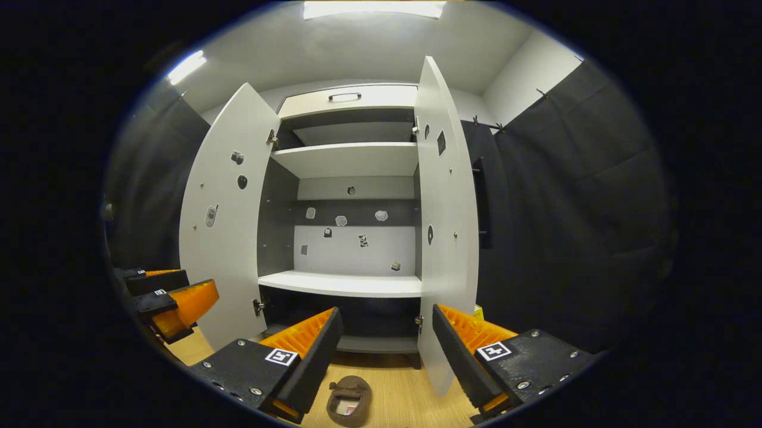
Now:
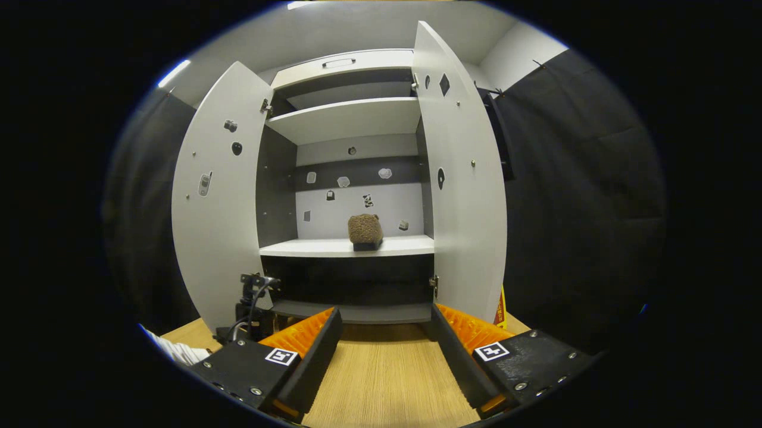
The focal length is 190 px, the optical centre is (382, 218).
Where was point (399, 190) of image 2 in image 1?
[394, 232]
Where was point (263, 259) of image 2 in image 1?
[261, 288]
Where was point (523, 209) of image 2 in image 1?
[515, 247]
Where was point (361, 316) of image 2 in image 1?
[350, 347]
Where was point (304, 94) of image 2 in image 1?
[310, 127]
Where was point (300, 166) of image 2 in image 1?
[301, 200]
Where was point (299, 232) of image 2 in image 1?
[295, 264]
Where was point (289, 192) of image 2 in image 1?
[288, 226]
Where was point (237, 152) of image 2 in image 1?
[242, 186]
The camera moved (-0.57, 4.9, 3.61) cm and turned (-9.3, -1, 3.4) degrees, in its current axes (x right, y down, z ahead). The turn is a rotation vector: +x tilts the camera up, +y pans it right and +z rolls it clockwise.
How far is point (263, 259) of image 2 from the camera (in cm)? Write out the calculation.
Match in image 1: (261, 288)
Lens distortion: too large to triangulate
Depth by eye ≈ 44.7 cm
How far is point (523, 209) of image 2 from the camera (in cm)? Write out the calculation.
Match in image 1: (515, 247)
Lens distortion: too large to triangulate
Depth by eye ≈ 74.9 cm
